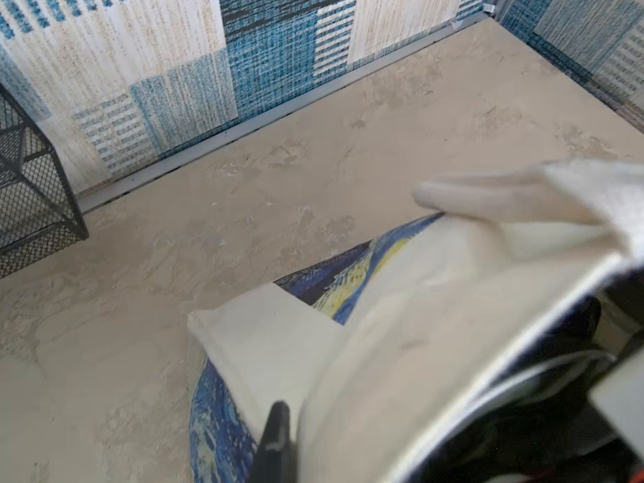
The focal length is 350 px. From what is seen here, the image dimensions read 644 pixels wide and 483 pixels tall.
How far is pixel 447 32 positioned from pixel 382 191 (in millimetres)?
358

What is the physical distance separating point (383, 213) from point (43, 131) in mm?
401

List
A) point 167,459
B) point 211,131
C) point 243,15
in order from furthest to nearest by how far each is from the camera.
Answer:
point 211,131 > point 243,15 > point 167,459

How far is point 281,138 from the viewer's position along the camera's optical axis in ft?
1.60

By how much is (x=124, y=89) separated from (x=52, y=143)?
9.9 centimetres

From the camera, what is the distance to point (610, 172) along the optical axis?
0.07 m

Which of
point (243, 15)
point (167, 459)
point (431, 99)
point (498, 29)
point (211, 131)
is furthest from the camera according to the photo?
point (498, 29)

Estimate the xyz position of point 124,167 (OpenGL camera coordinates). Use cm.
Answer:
(-26.8, 9.4, -45.1)

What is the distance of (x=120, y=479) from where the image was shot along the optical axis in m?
0.32

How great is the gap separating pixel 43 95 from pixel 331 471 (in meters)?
0.43

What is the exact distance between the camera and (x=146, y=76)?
1.257ft

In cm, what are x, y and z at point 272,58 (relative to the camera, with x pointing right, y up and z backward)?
(-7.0, 24.1, -47.1)

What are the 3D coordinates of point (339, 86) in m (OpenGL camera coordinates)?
(0.025, 0.231, -0.542)

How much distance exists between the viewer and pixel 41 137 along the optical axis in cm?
33.2

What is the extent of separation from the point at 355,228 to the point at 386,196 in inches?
2.44

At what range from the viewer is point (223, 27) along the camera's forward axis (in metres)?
0.40

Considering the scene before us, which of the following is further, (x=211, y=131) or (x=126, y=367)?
(x=211, y=131)

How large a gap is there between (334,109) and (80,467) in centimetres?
49.3

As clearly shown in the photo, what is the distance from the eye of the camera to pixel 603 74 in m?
0.64

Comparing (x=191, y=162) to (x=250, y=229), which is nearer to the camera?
(x=250, y=229)

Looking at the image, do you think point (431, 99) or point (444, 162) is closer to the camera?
point (444, 162)

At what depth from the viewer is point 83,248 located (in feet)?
1.31

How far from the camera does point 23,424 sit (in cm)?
32.8
